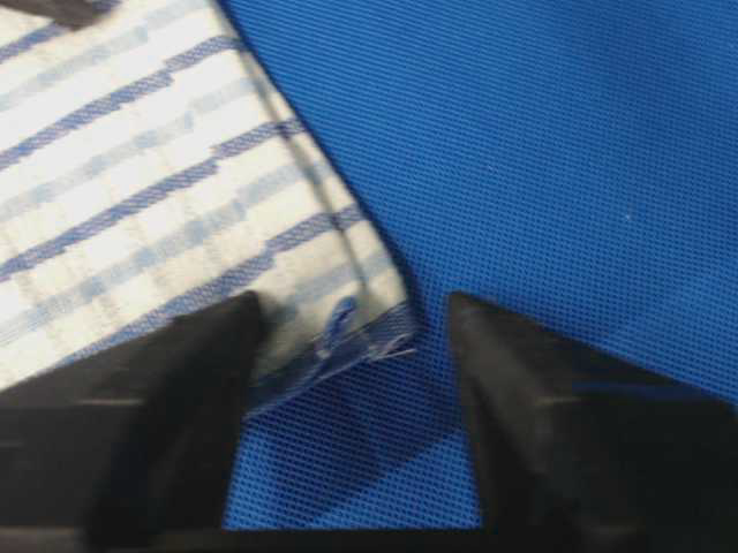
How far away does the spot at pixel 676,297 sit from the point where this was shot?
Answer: 0.182 m.
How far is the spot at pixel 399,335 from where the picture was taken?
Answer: 0.172 m.
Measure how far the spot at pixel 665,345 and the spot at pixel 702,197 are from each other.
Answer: 0.041 m.
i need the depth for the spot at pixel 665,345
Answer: 0.178 m.
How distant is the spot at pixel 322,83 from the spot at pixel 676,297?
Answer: 0.103 m.
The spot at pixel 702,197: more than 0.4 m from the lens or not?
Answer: No.
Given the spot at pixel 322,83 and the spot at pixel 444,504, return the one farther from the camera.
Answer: The spot at pixel 322,83.
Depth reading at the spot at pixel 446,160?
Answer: 0.190 m.
